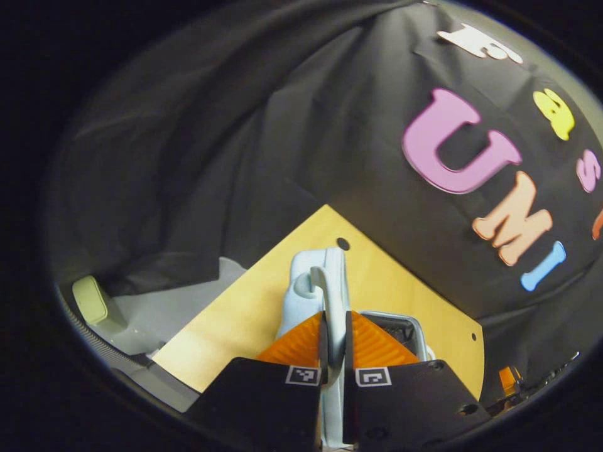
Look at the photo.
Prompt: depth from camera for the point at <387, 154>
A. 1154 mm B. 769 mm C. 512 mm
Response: C

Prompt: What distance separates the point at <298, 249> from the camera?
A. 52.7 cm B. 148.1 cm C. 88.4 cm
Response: A

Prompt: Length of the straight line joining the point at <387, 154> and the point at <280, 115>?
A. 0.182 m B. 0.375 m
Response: B

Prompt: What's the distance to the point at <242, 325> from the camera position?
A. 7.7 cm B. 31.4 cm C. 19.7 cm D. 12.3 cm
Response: B

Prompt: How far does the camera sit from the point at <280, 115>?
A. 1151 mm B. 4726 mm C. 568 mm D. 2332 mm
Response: C

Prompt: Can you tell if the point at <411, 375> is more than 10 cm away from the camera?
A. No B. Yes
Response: A

